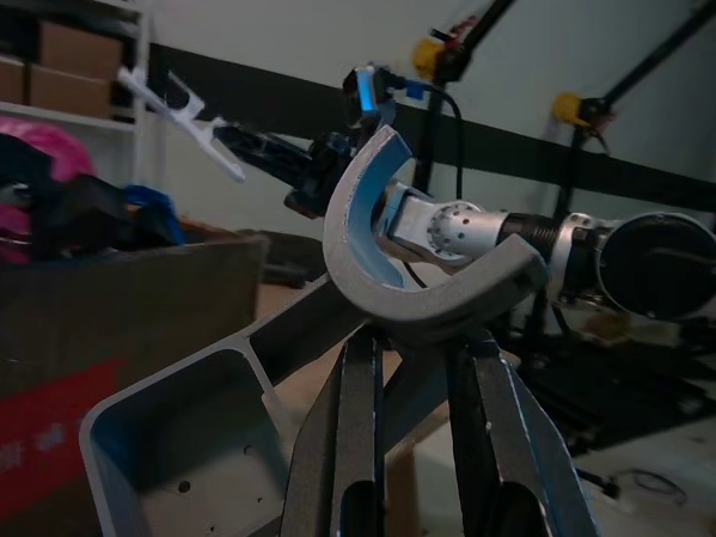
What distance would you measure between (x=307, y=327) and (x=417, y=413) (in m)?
0.04

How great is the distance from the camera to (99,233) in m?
0.24

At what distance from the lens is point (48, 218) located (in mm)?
224

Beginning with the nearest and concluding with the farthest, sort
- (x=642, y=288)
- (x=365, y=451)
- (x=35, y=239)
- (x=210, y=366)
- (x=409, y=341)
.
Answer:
(x=365, y=451)
(x=409, y=341)
(x=210, y=366)
(x=35, y=239)
(x=642, y=288)

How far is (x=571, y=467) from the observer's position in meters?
0.07

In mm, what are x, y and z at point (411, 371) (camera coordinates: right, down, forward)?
(12, 22, 105)

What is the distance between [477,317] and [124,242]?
0.26 meters

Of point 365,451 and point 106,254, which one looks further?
point 106,254

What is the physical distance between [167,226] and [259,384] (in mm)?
211

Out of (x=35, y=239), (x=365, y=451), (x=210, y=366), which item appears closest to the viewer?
(x=365, y=451)

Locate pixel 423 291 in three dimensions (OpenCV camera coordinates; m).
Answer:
(0.012, 0.004, 0.089)

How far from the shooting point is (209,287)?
31.7cm

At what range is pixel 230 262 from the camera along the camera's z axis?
328 millimetres

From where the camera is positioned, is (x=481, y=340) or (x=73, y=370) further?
(x=73, y=370)

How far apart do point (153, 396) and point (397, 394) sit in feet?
0.22

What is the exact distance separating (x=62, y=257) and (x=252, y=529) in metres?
0.18

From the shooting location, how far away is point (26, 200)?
0.732ft

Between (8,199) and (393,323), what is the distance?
0.698 ft

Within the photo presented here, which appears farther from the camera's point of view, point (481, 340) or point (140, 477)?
point (140, 477)

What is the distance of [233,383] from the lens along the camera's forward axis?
13.5cm

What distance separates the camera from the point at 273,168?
394 mm

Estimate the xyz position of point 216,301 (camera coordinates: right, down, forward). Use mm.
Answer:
(-94, 22, 325)

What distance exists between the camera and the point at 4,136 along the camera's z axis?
0.700 ft
